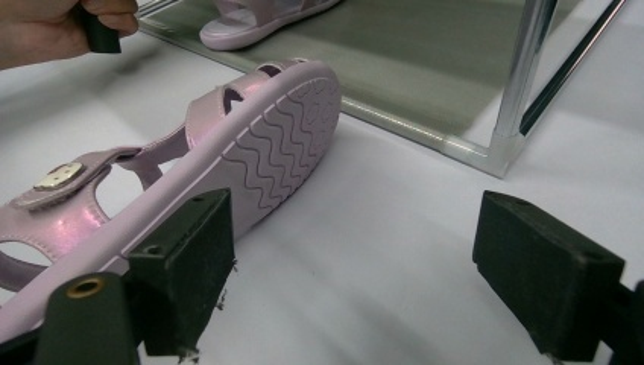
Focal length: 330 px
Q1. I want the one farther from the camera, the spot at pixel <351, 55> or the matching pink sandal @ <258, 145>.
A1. spot at pixel <351, 55>

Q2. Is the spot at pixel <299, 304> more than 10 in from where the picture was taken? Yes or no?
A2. No

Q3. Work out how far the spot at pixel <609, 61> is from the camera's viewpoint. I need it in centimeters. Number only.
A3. 21.6

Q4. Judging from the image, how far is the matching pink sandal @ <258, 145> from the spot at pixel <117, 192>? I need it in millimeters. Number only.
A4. 133

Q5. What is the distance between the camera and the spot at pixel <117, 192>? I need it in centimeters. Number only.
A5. 21.4

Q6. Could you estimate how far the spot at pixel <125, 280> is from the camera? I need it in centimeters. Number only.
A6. 6.4

